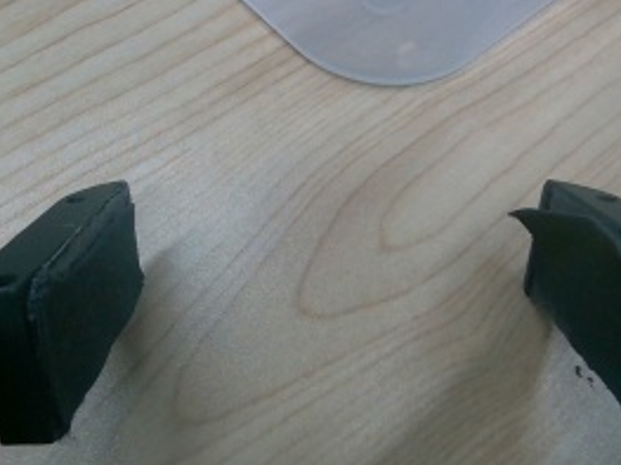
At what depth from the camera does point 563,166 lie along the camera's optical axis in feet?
0.385

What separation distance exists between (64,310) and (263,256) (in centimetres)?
4.5

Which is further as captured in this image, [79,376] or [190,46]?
[190,46]

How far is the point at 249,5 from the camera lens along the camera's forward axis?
0.132 metres

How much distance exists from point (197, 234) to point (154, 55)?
0.050 m

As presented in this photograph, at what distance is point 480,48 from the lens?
5.10 inches

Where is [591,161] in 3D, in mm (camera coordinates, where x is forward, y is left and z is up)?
(118, -64, 16)

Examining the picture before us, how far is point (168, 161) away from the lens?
0.374ft

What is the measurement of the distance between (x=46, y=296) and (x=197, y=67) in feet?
0.258

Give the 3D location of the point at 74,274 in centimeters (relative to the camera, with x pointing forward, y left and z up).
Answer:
(6.9, 3.2, -0.6)

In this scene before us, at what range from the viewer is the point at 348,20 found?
0.131m

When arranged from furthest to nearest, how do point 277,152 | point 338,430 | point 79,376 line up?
point 277,152
point 338,430
point 79,376

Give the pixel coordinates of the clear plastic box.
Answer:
(402,1)

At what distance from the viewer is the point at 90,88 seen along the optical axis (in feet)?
0.397

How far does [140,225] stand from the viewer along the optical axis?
0.108 meters

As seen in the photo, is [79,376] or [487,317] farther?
[487,317]

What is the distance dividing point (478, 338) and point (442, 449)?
22 mm

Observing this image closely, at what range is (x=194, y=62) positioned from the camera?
12.5 centimetres
